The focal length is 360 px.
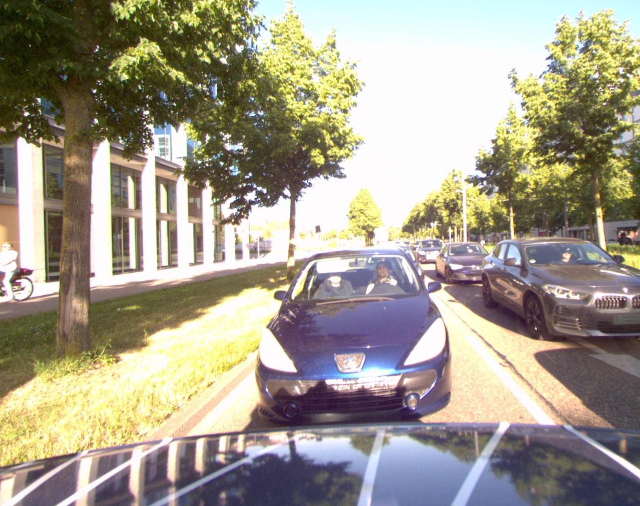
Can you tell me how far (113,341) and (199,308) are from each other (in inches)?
112

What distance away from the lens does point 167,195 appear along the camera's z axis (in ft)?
106

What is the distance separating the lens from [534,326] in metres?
4.81

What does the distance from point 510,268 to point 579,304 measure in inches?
61.5

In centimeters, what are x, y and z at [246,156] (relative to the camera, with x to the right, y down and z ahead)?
(-222, -309, 1201)

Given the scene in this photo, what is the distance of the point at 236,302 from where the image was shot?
10.7 meters

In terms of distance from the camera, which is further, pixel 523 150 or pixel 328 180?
pixel 523 150

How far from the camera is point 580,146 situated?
1215cm

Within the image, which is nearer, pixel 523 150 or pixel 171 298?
pixel 171 298

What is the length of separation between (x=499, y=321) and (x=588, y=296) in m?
2.67

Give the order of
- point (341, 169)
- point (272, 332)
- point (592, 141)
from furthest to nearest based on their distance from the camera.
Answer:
1. point (341, 169)
2. point (592, 141)
3. point (272, 332)

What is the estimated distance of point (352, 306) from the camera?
4.56 m

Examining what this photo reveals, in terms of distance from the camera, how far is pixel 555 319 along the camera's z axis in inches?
166

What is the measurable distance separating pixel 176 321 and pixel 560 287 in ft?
24.9

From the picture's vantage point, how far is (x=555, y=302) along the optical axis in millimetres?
4474

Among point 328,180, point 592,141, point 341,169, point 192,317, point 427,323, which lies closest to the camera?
point 427,323

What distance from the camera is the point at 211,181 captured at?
560 inches

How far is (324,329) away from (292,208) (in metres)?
12.0

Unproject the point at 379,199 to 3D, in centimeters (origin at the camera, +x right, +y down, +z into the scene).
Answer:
(1122, -976, 6394)

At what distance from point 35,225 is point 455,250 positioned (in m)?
17.1

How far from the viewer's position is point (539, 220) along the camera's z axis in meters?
64.6

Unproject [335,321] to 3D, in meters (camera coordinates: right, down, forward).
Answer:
(0.18, 0.65, 3.47)
